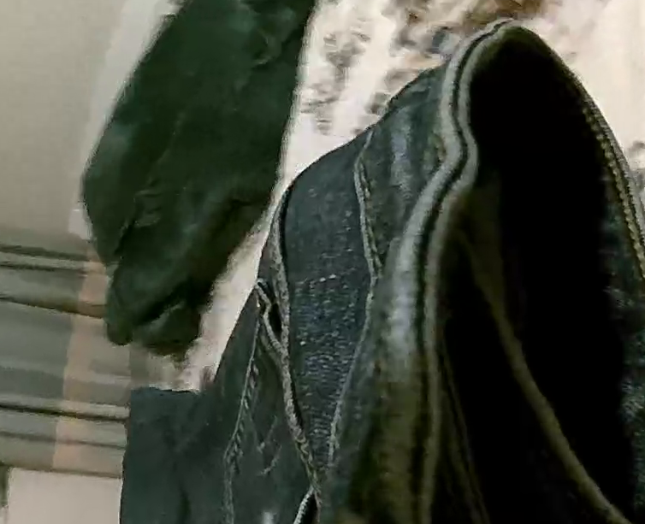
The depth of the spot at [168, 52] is 1012 millimetres.
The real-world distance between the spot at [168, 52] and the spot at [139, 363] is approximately 1100 millimetres.
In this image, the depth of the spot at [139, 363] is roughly 1730 millimetres.
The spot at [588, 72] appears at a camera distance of 195 millimetres.
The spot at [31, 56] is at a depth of 1263 millimetres.
